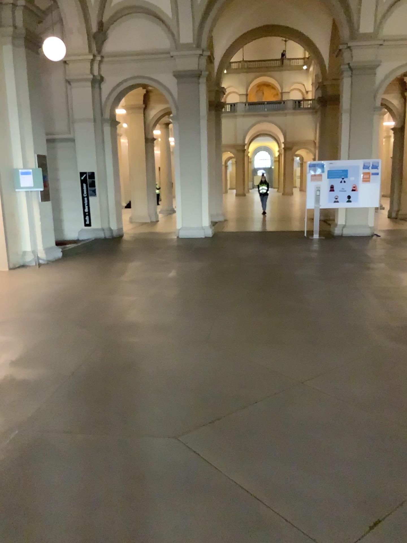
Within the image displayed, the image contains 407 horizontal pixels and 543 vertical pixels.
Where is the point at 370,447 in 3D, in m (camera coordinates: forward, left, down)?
(2.60, -0.97, 1.04)

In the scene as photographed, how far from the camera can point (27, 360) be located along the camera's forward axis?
3930 millimetres

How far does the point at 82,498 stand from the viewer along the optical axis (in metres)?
2.22

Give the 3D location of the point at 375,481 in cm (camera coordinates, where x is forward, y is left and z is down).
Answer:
(231, -88, 110)

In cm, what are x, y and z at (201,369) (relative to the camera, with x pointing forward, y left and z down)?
(371, 1, 85)

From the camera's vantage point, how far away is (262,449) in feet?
8.47

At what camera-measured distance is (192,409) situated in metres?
3.06

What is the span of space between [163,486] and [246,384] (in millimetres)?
1267

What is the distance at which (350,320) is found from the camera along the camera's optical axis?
4.84 meters

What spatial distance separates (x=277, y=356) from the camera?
3941mm

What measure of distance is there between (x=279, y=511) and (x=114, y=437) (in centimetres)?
110

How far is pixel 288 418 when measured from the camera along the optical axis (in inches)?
115

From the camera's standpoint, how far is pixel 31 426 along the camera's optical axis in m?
2.88

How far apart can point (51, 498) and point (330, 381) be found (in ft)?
6.95

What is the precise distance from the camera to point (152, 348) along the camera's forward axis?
13.7 ft

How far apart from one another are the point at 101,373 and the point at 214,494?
5.52 ft
